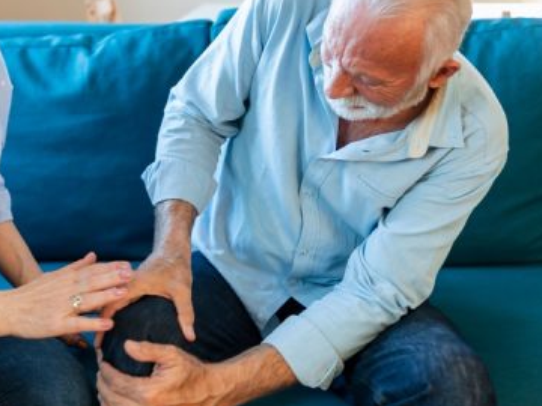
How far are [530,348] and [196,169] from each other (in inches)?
22.2

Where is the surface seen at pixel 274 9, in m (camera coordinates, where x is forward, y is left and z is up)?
(2.19, -0.01, 0.29)

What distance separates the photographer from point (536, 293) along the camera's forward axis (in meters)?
2.40

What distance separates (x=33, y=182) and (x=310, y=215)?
60cm

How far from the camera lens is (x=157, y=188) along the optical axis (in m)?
2.18

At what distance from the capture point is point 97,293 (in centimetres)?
195

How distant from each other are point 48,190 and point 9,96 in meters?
0.41

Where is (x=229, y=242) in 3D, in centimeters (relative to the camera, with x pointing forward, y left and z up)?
(223, 6, -6)

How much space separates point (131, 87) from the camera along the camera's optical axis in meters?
2.53

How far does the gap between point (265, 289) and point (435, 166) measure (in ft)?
1.05

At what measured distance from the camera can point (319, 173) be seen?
214cm

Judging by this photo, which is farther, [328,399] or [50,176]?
[50,176]

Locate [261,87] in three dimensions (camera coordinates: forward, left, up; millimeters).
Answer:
(2191, 15, 173)

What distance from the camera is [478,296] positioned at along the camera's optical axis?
238 cm

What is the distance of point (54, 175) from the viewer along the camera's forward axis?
2532 mm

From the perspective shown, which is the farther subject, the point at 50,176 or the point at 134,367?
the point at 50,176

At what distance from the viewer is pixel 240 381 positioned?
195 centimetres

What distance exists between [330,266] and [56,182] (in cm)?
59

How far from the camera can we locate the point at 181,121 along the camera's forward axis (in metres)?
2.22

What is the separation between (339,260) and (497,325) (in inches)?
10.8
